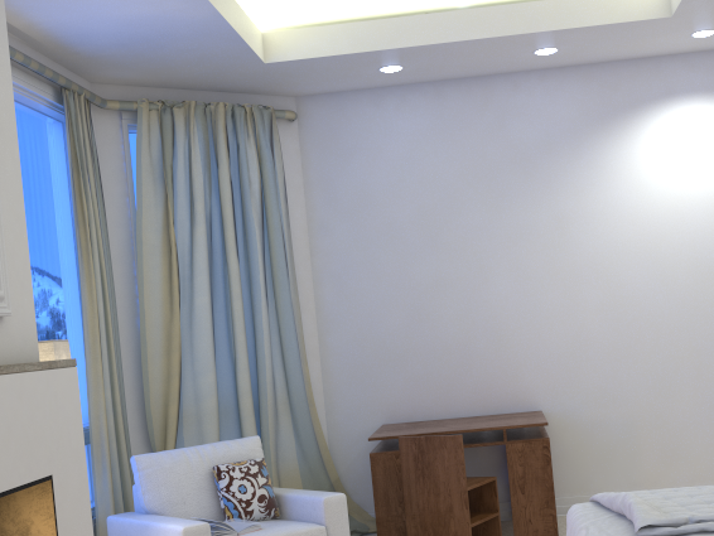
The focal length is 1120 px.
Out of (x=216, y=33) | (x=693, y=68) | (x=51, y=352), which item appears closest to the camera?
(x=51, y=352)

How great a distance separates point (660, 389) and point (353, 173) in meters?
2.11

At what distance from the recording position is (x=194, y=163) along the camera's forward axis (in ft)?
19.3

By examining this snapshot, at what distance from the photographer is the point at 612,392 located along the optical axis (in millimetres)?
6157

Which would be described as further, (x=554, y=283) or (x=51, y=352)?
(x=554, y=283)

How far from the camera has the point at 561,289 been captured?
622 cm

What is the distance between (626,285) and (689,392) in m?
0.69

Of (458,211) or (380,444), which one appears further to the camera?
(458,211)

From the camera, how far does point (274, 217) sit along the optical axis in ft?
20.1

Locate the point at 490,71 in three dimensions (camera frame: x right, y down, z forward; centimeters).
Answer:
(74, -108, 623)

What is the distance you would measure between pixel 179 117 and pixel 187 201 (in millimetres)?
430

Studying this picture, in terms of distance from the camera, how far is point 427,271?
6.32m

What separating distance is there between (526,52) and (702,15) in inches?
35.6

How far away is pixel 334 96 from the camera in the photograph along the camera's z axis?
6.43 metres

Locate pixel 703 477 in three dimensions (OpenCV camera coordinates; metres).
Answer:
(1.93, 1.16, 6.07)

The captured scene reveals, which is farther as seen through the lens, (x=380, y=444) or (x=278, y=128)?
(x=278, y=128)

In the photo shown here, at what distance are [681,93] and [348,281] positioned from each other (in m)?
2.13

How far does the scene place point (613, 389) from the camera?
6.15 meters

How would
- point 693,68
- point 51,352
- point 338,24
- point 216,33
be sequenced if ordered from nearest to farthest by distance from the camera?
point 51,352
point 216,33
point 338,24
point 693,68

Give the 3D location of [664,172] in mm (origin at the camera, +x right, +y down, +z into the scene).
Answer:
(1707, -532, 6181)

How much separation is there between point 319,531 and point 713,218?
9.68 feet

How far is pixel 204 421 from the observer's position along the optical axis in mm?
5764

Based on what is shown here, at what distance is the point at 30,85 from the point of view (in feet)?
16.2
